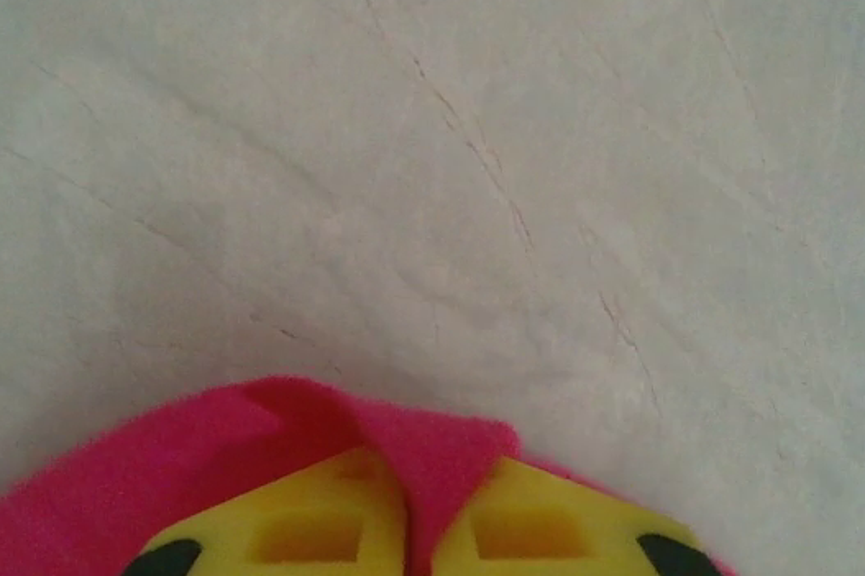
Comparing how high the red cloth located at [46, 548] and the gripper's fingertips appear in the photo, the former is lower.
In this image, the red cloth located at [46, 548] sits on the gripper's left.
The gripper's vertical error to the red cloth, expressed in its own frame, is 6.5cm down.
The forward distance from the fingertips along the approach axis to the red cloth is 3.6cm.
